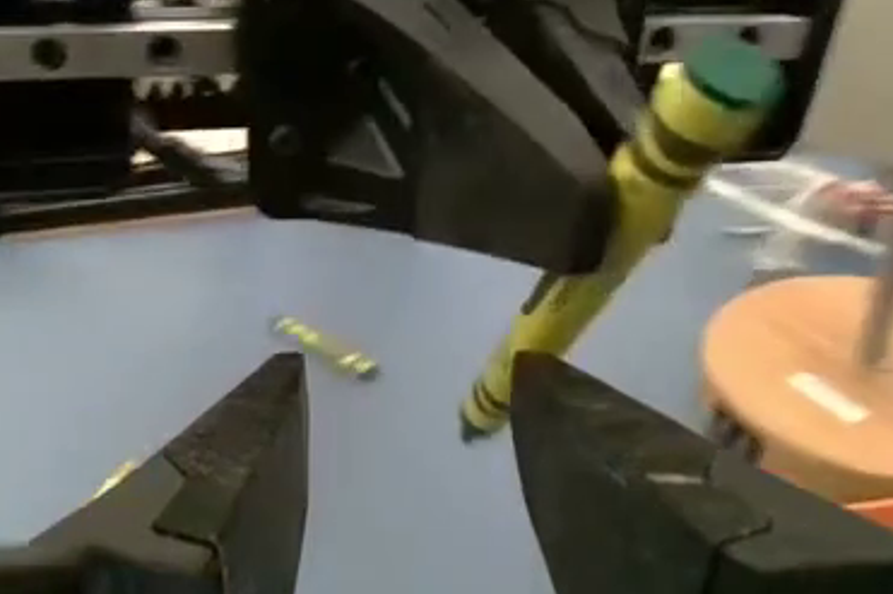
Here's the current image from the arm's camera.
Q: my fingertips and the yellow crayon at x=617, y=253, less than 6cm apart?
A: Yes.
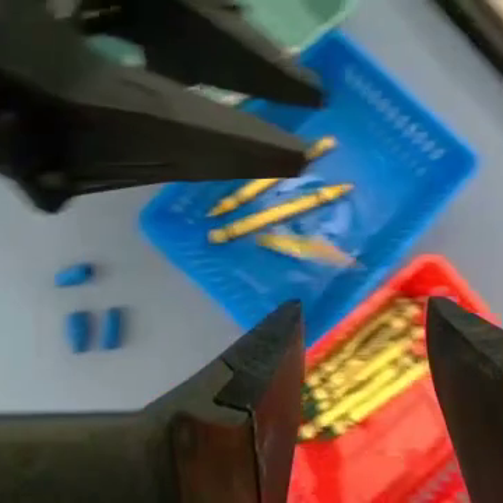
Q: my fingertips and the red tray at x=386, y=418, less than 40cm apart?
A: Yes.
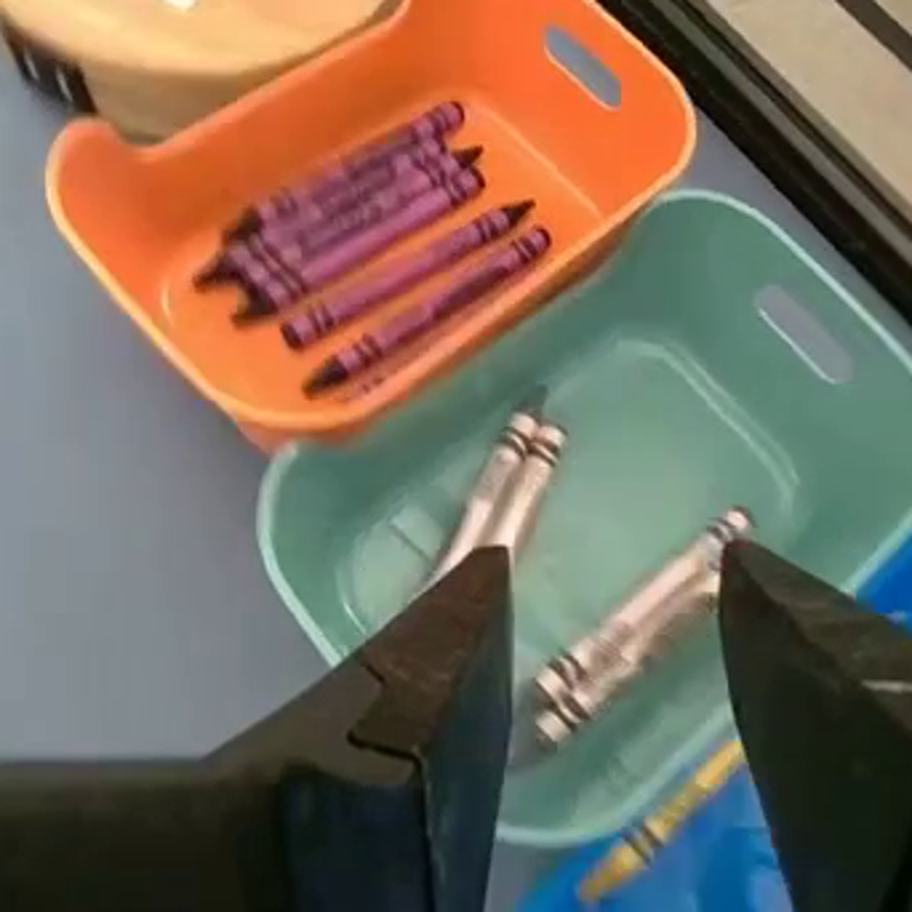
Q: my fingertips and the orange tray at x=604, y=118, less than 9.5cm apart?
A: No.
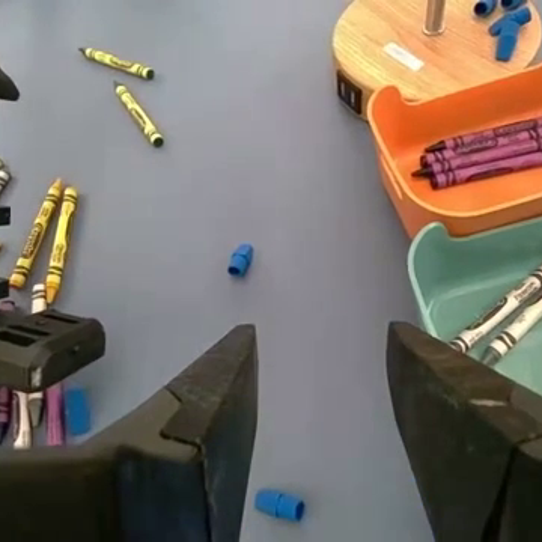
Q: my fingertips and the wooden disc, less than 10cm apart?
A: No.
